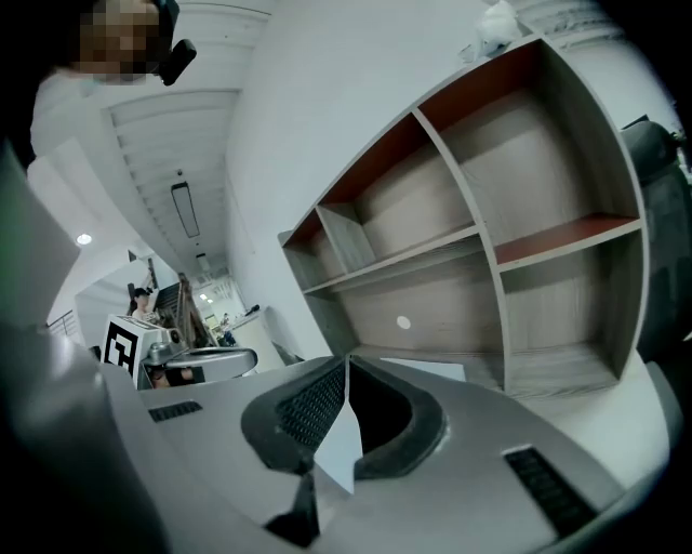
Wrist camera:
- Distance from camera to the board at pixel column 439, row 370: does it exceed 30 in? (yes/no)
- No.
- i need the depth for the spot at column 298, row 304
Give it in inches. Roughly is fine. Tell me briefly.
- Looks like 45 in.
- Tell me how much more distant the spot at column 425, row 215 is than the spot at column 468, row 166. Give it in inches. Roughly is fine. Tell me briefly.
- by 4 in
